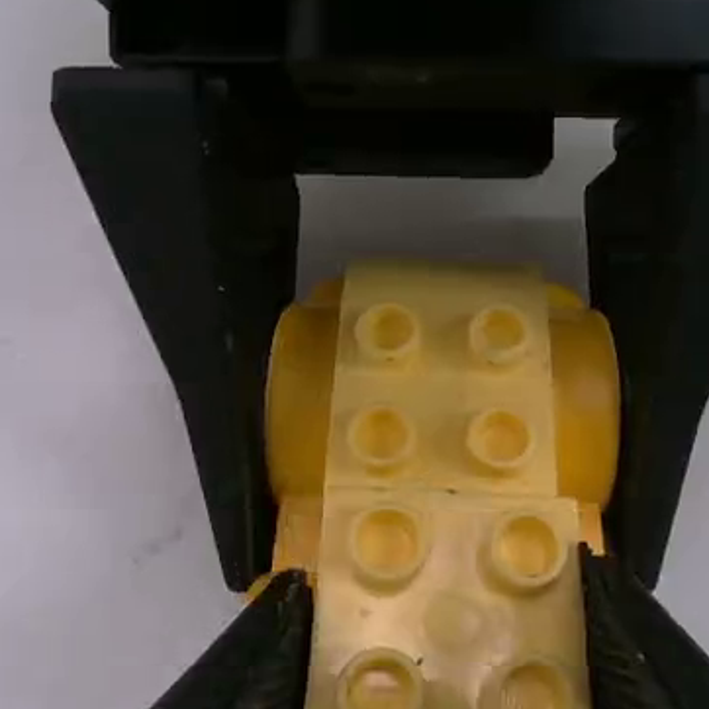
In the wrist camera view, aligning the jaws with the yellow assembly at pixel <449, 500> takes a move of 0 millimetres to the left and 13 millimetres up.
